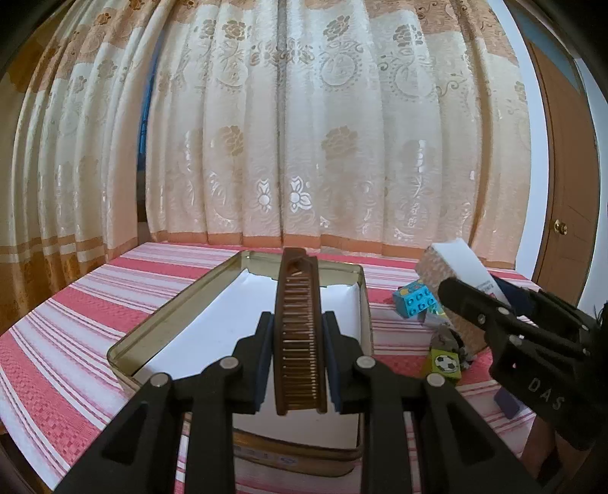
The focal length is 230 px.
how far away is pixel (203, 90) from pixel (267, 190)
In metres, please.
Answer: about 0.31m
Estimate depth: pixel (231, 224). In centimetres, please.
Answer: about 55cm
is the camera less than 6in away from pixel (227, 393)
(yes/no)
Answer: yes
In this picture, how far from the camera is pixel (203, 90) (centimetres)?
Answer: about 41cm
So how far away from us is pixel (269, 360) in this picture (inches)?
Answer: about 4in
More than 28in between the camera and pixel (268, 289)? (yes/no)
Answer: no
